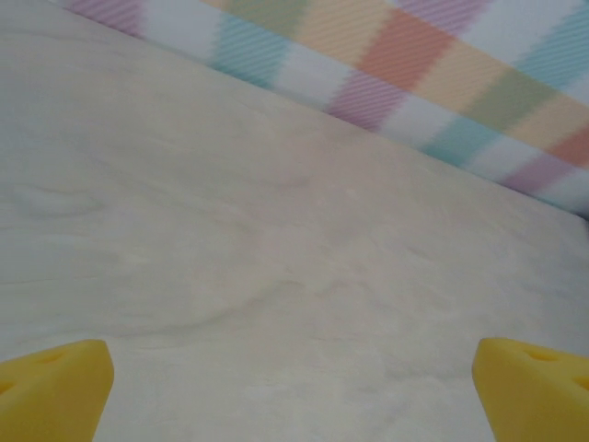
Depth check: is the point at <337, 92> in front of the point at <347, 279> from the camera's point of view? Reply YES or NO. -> NO
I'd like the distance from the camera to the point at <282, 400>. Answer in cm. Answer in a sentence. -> The distance between the lens and the point at <282, 400> is 32.8 cm.
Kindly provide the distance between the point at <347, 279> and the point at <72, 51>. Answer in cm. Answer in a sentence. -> The vector from the point at <347, 279> to the point at <72, 51> has a length of 40.6 cm.
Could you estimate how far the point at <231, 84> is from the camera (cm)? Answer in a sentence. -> The range from the camera to the point at <231, 84> is 47.9 cm.
